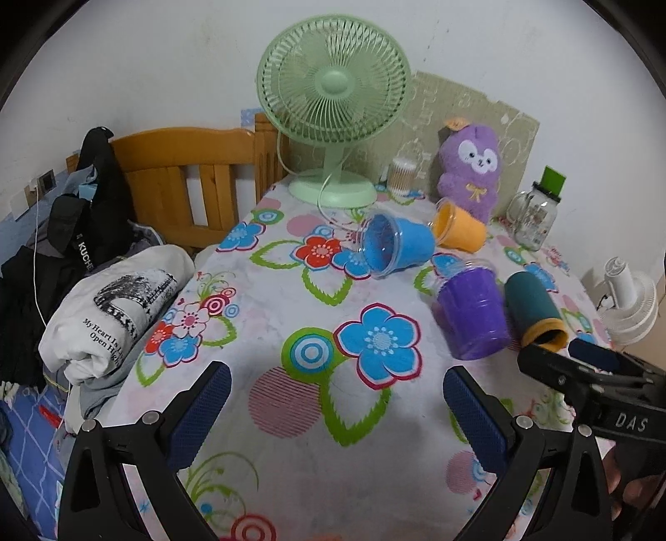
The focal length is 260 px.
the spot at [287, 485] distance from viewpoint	5 inches
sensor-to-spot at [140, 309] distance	13 inches
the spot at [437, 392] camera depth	8 inches
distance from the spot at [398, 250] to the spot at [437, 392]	6 inches
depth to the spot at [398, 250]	11 inches
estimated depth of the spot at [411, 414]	7 inches
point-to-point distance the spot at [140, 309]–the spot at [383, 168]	22 inches
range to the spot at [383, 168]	21 inches
